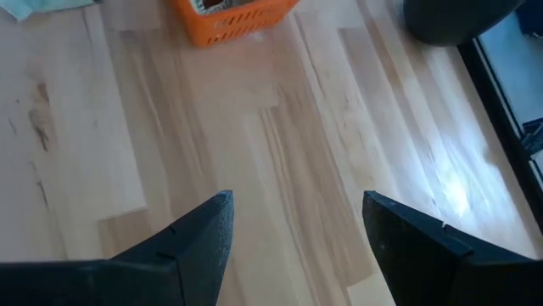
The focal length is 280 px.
<question>Under 30cm from my fingertips to the orange bin at (214, 28)?
[a] No
[b] Yes</question>
<answer>b</answer>
